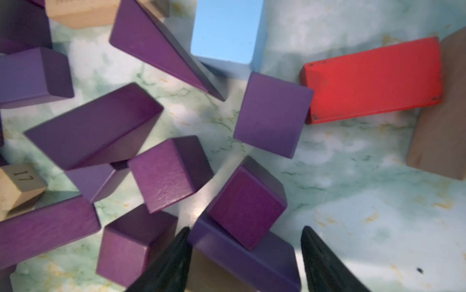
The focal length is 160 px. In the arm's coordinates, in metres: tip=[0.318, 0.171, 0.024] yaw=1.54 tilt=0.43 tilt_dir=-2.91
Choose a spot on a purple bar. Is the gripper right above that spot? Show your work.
Purple bar: at (252, 260)
Where the gripper would land: (243, 235)
Offset right in the image ~ 0.006 m
Offset up in the image ~ -0.004 m
Image right, in the arm's axes = (cos(yaw), sin(yaw)) = (cos(1.54), sin(1.54)) = (0.031, 1.000)
Image up, in the arm's axes = (-sin(yaw), cos(yaw)) = (-1.000, 0.031)
Move = offset right * image right + offset up * image up = 0.006 * (0.031, 1.000) + (-0.004) * (-1.000, 0.031) = (0.004, 0.006) m
Target = tip + move = (0.318, 0.171) + (0.004, 0.006) = (0.322, 0.177) m
Length of the move = sqrt(0.004**2 + 0.006**2) = 0.007 m
Lined up (within 0.02 m)? 0.007 < 0.02, so yes
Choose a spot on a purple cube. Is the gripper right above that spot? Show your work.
Purple cube: at (247, 207)
Where the gripper would land: (243, 235)
Offset right in the image ~ 0.003 m
Offset up in the image ~ 0.021 m
Image right, in the arm's axes = (cos(yaw), sin(yaw)) = (cos(1.54), sin(1.54)) = (0.031, 1.000)
Image up, in the arm's axes = (-sin(yaw), cos(yaw)) = (-1.000, 0.031)
Move = offset right * image right + offset up * image up = 0.003 * (0.031, 1.000) + 0.021 * (-1.000, 0.031) = (-0.021, 0.004) m
Target = tip + move = (0.318, 0.171) + (-0.021, 0.004) = (0.297, 0.175) m
Length of the move = sqrt((-0.021)**2 + 0.004**2) = 0.021 m
Lined up (within 0.02 m)? 0.021 >= 0.02, so no
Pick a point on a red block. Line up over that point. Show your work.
Red block: at (373, 81)
Where the gripper would land: (243, 235)
Offset right in the image ~ 0.067 m
Offset up in the image ~ 0.081 m
Image right, in the arm's axes = (cos(yaw), sin(yaw)) = (cos(1.54), sin(1.54)) = (0.031, 1.000)
Image up, in the arm's axes = (-sin(yaw), cos(yaw)) = (-1.000, 0.031)
Move = offset right * image right + offset up * image up = 0.067 * (0.031, 1.000) + 0.081 * (-1.000, 0.031) = (-0.079, 0.070) m
Target = tip + move = (0.318, 0.171) + (-0.079, 0.070) = (0.239, 0.241) m
Length of the move = sqrt((-0.079)**2 + 0.070**2) = 0.106 m
Lined up before the move (within 0.02 m)? 0.106 >= 0.02, so no
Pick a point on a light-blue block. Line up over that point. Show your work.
Light-blue block: at (227, 30)
Where the gripper would land: (243, 235)
Offset right in the image ~ -0.006 m
Offset up in the image ~ 0.101 m
Image right, in the arm's axes = (cos(yaw), sin(yaw)) = (cos(1.54), sin(1.54)) = (0.031, 1.000)
Image up, in the arm's axes = (-sin(yaw), cos(yaw)) = (-1.000, 0.031)
Move = offset right * image right + offset up * image up = -0.006 * (0.031, 1.000) + 0.101 * (-1.000, 0.031) = (-0.101, -0.003) m
Target = tip + move = (0.318, 0.171) + (-0.101, -0.003) = (0.217, 0.168) m
Length of the move = sqrt((-0.101)**2 + (-0.003)**2) = 0.101 m
Lined up before the move (within 0.02 m)? 0.101 >= 0.02, so no
